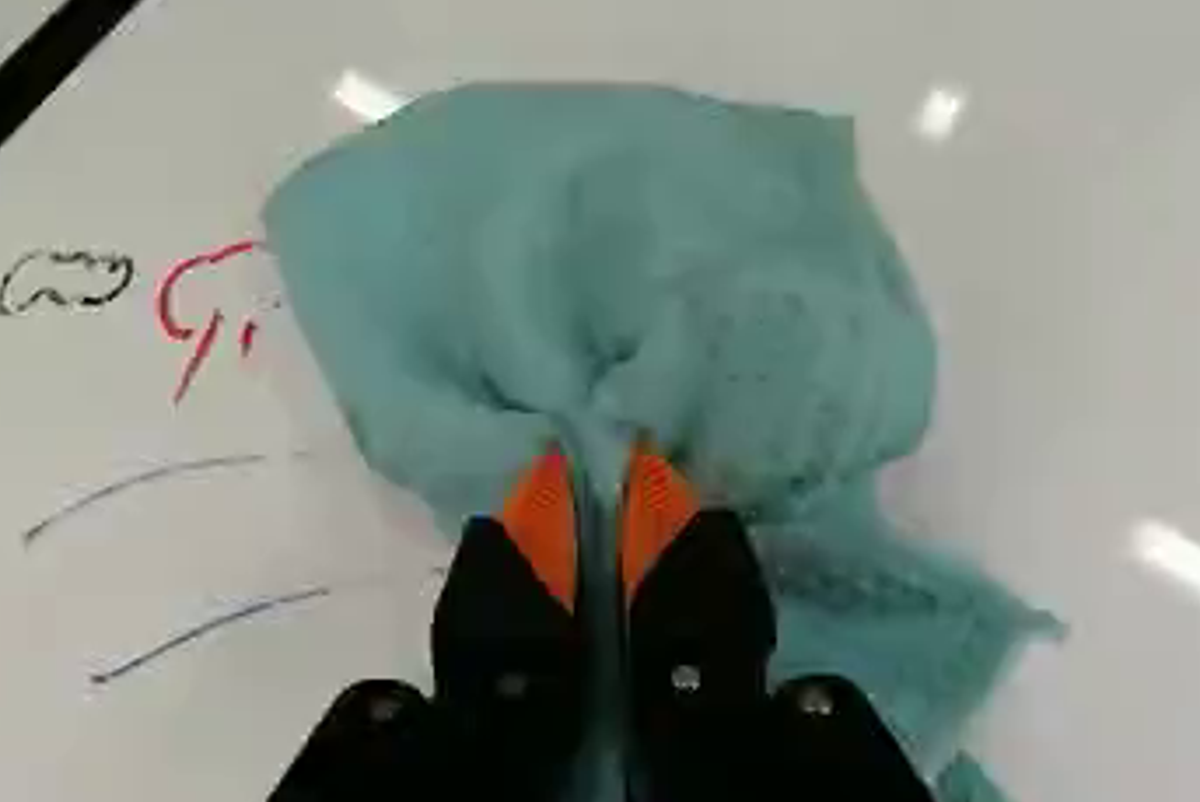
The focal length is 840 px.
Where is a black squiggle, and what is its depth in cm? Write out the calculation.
Pixel: (43, 278)
Edge pixels: (2, 285), (134, 270)
Apparent size = √((134 − 2)² + (285 − 270)²) = 133 px
Actual size ≈ 3.8 cm
Depth = focal length × actual size ÷ apparent size = 840 × 3.8 ÷ 133 = 24.0 cm
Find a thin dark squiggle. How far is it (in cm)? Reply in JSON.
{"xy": [316, 593], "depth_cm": 21.3}
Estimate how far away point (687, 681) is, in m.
0.126
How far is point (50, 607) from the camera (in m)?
0.211
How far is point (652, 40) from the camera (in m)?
0.273
